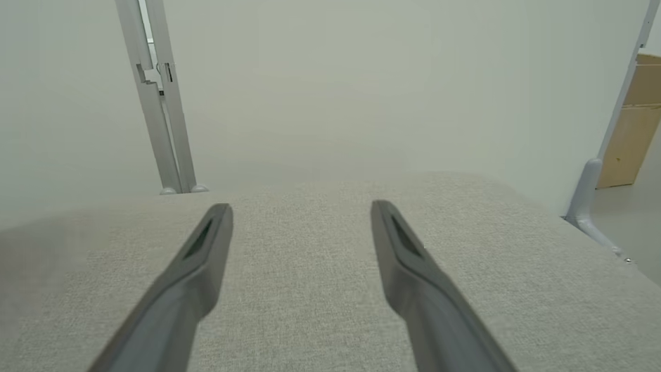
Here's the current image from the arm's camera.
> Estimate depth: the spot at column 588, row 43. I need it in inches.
29.9 in
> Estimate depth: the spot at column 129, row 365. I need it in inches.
2.2 in
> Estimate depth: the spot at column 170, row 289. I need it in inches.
2.9 in
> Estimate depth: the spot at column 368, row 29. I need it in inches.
26.2 in
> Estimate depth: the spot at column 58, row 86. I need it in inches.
23.5 in
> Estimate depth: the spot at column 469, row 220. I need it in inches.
15.6 in
